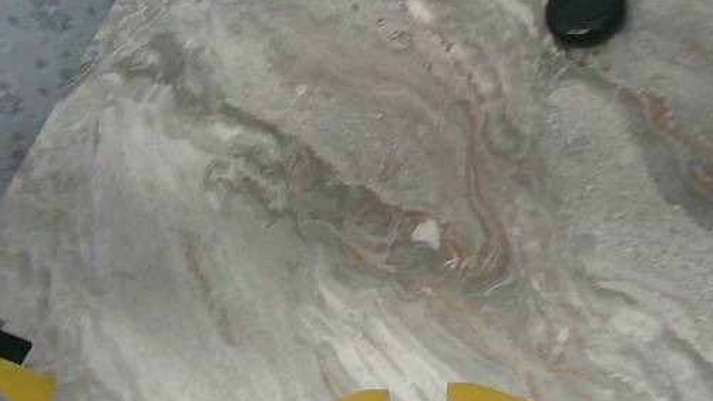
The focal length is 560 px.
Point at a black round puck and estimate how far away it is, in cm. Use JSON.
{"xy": [588, 6], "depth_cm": 33.3}
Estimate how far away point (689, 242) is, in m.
0.281
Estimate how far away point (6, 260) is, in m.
0.570
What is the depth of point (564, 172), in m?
0.325
